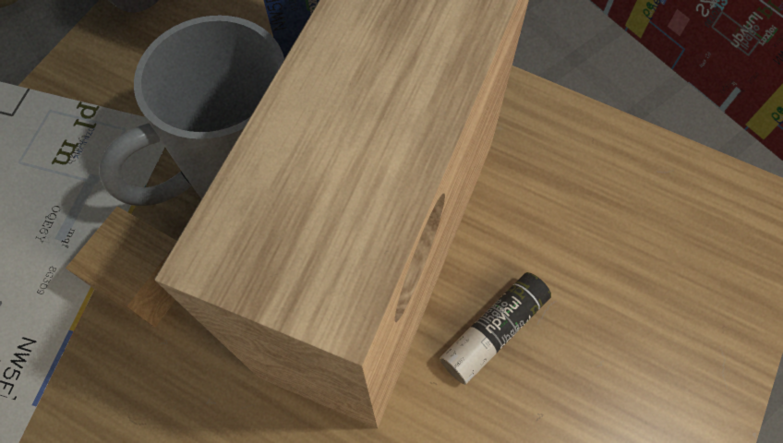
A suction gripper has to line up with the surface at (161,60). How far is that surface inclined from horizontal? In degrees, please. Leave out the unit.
90
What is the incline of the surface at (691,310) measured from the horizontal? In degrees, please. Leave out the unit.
0
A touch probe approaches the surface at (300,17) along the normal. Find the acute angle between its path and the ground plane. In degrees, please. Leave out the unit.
0
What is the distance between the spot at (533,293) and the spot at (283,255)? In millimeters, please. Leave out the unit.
172
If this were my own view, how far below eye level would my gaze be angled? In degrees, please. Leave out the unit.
66
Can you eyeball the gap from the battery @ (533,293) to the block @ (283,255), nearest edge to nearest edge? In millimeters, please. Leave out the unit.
16
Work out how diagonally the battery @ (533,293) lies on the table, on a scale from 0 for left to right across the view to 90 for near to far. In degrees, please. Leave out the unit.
44
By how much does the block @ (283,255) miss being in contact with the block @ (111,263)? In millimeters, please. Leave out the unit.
57
